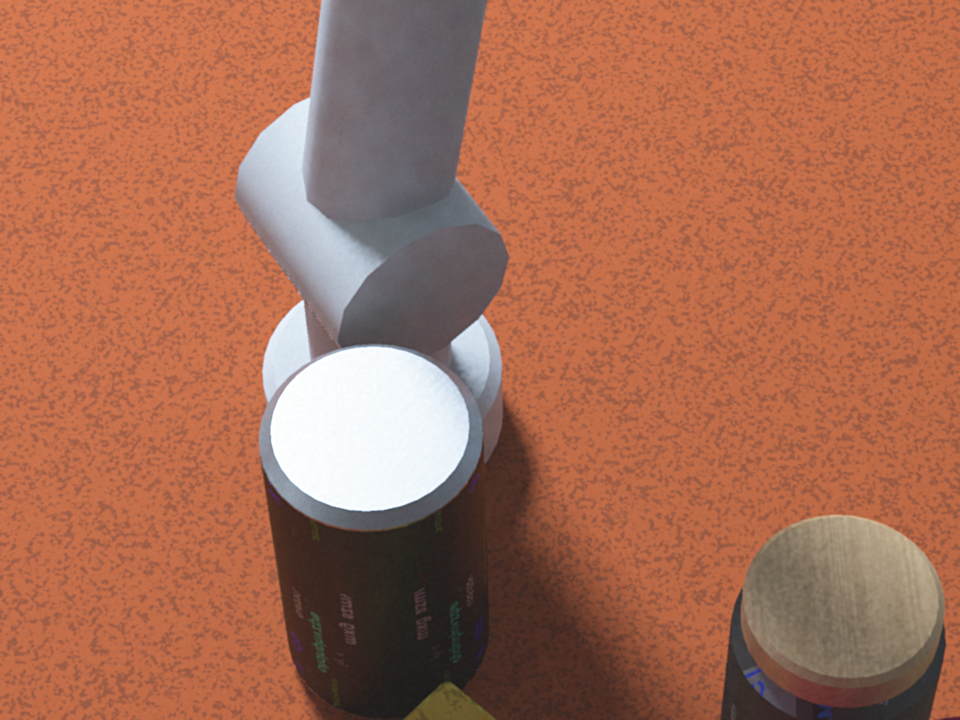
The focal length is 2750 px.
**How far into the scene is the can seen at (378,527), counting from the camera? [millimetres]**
790 mm

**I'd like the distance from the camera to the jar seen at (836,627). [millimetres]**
754 mm

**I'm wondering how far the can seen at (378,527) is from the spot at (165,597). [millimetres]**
150 mm

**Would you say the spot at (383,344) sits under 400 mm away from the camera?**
no

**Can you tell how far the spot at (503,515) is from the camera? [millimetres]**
932 mm

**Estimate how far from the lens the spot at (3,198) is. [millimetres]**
1017 mm

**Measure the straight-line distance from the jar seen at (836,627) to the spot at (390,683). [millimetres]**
169 mm

